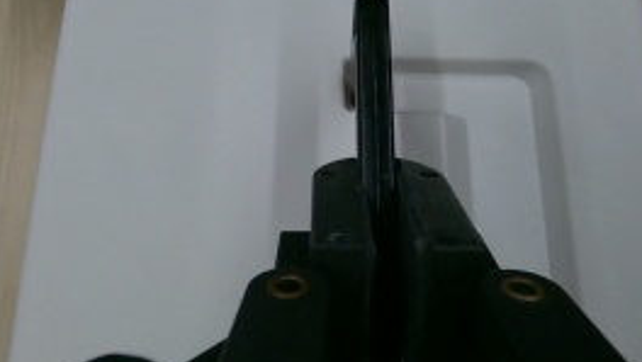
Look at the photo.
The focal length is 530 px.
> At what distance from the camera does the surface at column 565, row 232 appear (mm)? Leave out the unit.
145
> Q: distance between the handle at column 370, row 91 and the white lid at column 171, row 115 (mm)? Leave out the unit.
69
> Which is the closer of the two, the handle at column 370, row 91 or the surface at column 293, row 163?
handle at column 370, row 91
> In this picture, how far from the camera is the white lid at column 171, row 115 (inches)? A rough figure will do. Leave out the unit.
6
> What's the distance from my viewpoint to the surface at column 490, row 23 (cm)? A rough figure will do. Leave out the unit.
16
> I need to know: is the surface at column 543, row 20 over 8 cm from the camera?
Yes
